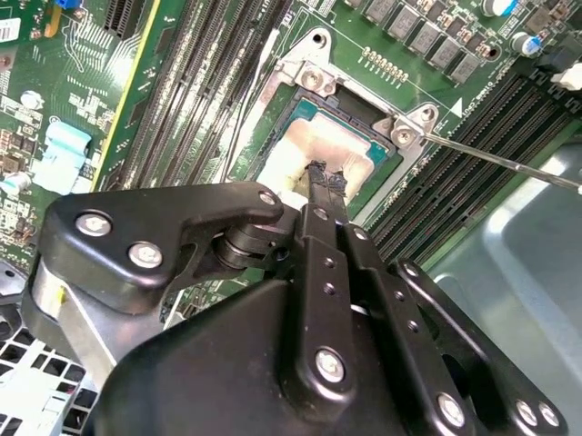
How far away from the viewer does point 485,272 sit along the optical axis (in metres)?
0.172

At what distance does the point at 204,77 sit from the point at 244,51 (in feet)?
0.064

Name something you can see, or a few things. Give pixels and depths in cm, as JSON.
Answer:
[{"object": "thin locking lever", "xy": [510, 163], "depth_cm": 11.1}]

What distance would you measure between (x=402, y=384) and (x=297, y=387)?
25 millimetres

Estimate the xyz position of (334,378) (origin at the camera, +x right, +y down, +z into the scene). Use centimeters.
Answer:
(0.8, 2.7, 6.0)

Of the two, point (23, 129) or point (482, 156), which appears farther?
point (23, 129)

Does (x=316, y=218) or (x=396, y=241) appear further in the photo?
(x=396, y=241)

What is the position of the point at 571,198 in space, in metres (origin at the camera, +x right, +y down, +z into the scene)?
(0.122, -0.008, 0.154)

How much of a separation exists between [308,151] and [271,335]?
0.100 m

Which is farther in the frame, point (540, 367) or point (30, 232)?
point (30, 232)

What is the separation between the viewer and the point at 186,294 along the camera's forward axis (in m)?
0.215

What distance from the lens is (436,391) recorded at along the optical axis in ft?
0.221

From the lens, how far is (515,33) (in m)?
0.137

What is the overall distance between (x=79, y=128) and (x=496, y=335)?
0.203 meters

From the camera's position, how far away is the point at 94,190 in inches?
5.53

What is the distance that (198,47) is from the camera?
139 mm

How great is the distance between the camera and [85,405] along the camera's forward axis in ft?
0.749

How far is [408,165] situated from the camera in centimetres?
16.6
